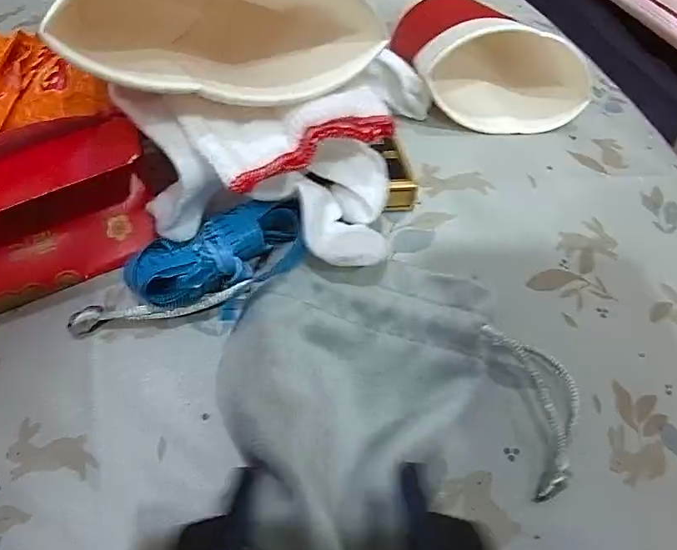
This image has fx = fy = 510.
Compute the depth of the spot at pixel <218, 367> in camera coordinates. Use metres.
0.138 m.
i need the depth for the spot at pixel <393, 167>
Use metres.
0.173 m.
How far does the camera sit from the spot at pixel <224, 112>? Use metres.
0.124 m.
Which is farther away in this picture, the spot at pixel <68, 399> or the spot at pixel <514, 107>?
The spot at pixel <514, 107>.
